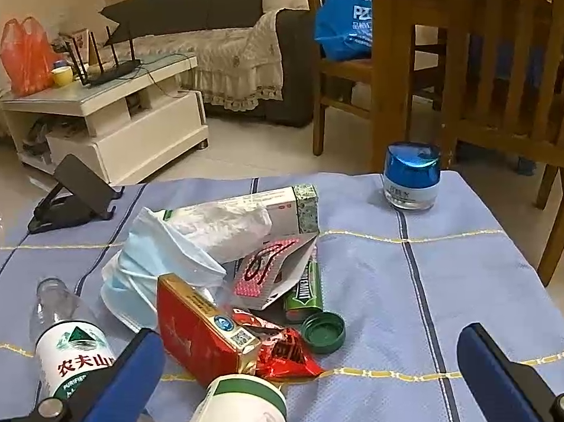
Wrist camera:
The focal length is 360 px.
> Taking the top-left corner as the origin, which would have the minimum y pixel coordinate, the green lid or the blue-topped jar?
the blue-topped jar
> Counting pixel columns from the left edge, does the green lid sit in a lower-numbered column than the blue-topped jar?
yes
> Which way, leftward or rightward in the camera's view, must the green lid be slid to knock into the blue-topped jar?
rightward
